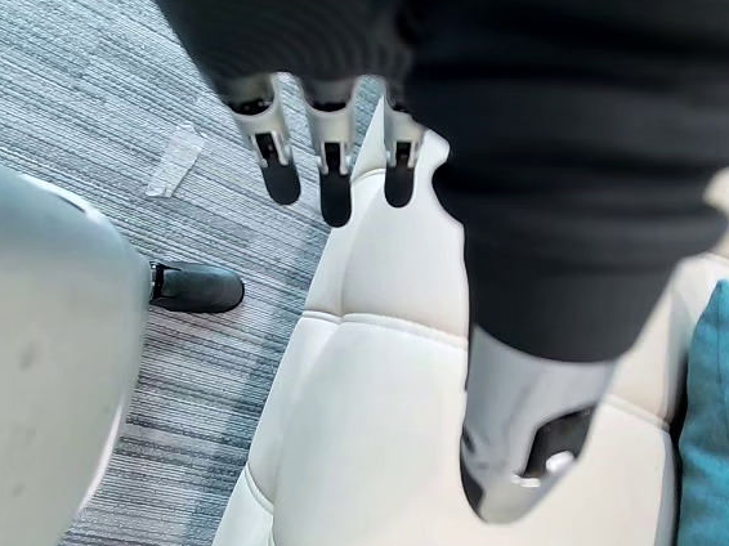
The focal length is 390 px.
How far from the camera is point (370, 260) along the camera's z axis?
0.370 m

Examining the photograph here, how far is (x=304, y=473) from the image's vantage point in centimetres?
31.3

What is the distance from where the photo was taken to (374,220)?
401 mm

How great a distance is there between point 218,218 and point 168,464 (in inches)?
13.71

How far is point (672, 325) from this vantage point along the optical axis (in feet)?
1.115

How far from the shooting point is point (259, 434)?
462 millimetres

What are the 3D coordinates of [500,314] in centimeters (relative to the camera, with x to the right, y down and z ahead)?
(2.2, 0.7, 6.3)

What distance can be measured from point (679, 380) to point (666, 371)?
0.067 feet

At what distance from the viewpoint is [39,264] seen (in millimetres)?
153

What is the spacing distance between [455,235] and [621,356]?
0.249m

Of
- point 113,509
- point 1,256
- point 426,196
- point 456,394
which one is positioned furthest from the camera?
point 113,509

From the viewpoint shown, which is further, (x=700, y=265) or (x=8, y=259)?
(x=700, y=265)

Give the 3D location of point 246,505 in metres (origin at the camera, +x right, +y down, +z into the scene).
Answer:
(-0.121, 0.238, 0.401)

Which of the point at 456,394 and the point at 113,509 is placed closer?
the point at 456,394

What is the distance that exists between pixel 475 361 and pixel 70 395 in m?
0.178

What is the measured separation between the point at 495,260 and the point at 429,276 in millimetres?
244

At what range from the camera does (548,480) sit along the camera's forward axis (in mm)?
76

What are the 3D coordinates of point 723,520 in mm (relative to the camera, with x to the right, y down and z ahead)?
(276, 191, 285)

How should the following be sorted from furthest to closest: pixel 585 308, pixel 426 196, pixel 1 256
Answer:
pixel 426 196
pixel 1 256
pixel 585 308

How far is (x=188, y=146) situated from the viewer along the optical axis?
59.1 centimetres

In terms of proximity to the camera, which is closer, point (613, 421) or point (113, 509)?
point (613, 421)

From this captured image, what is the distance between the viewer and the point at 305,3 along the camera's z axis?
0.206 ft

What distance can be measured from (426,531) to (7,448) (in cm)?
22.1
